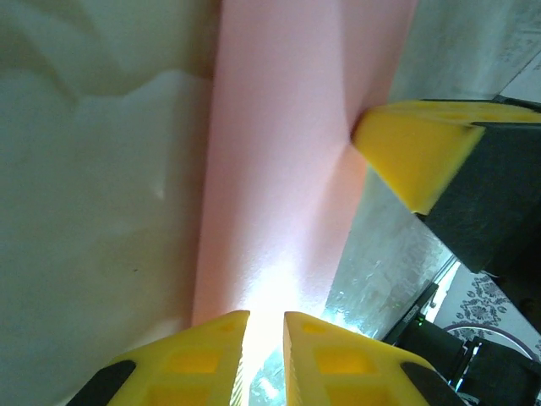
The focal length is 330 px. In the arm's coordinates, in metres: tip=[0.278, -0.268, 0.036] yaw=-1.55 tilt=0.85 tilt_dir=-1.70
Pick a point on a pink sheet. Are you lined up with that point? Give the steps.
Pink sheet: pixel (303, 63)
Spot straight below the gripper: (217, 289)
Gap right in the image ~ 0.035 m
Gap up in the image ~ 0.062 m
Image right, in the arm's axes = (cos(yaw), sin(yaw)) = (cos(-1.55), sin(-1.55)) = (0.021, -1.000)
Image up, in the arm's axes = (-sin(yaw), cos(yaw)) = (1.000, 0.021)
Move = gap right * image right + gap up * image up = 0.035 * (0.021, -1.000) + 0.062 * (1.000, 0.021) = (0.063, -0.034) m
New position = tip + move = (0.278, -0.268) + (0.063, -0.034) = (0.341, -0.302) m
Distance to move = sqrt(0.063**2 + (-0.034)**2) = 0.072 m
Lined up (within 0.02 m)? 0.072 >= 0.02, so no
